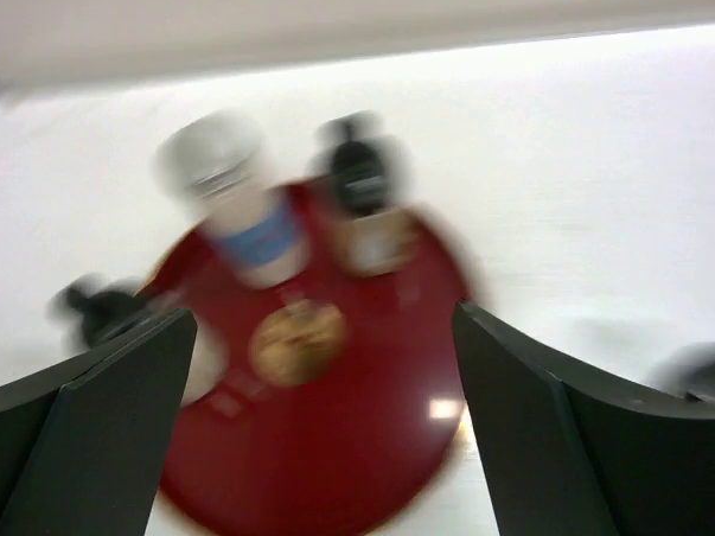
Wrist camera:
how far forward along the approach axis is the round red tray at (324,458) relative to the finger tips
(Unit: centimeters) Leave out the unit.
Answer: 2.1
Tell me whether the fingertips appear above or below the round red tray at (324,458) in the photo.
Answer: above
